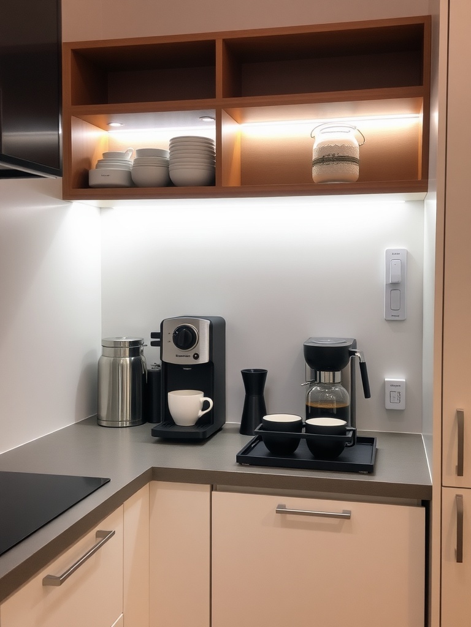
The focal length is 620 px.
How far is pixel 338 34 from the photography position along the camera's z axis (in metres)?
1.87

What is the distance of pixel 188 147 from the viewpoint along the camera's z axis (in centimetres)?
196

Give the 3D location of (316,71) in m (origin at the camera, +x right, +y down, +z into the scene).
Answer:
(0.27, -0.81, 2.09)

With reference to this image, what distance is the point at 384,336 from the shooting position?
2.10 metres

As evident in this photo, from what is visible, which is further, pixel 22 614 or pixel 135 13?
pixel 135 13

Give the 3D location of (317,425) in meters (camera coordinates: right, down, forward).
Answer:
(0.22, 0.31, 1.71)

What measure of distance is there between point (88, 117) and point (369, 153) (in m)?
0.94

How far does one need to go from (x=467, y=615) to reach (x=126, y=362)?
4.09 ft

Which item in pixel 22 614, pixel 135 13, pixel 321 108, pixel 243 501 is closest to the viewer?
pixel 22 614

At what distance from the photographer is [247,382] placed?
2053 mm

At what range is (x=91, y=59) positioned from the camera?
212 centimetres

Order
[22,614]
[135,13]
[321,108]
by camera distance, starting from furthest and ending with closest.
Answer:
[135,13], [321,108], [22,614]

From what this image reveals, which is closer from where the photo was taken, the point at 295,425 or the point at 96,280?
the point at 295,425

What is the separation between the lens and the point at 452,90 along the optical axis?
56.5 inches

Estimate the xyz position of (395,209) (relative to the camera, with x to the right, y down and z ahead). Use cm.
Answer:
(54, -35, 208)

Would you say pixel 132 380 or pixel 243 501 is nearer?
pixel 243 501

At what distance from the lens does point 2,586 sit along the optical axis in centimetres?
102

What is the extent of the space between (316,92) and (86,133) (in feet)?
2.59

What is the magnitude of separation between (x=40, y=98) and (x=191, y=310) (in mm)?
1085

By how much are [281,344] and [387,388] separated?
387mm

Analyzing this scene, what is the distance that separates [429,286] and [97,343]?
123 centimetres

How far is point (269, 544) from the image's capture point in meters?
1.57

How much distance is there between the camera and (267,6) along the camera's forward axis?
7.00 feet
